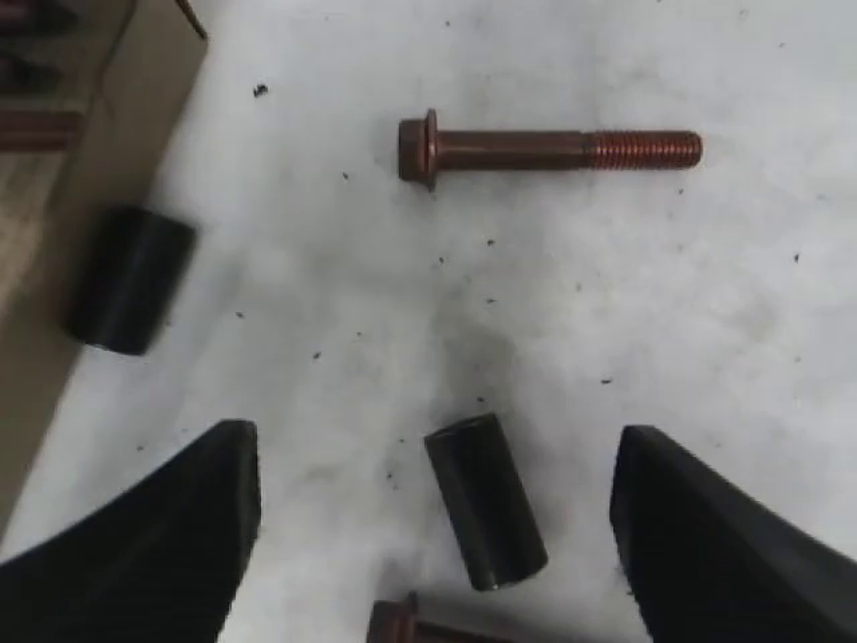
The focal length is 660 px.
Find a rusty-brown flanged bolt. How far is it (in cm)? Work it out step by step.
Pixel: (430, 150)
Endpoints: (399, 150), (702, 150)
Apparent size = 702 − 399 = 303 px
Actual size ≈ 7.5 cm
Distance = focal length × actual size ÷ apparent size = 660 × 7.5 ÷ 303 = 16.3 cm
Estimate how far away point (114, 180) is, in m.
0.156
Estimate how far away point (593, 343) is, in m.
0.164
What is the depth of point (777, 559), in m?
0.076
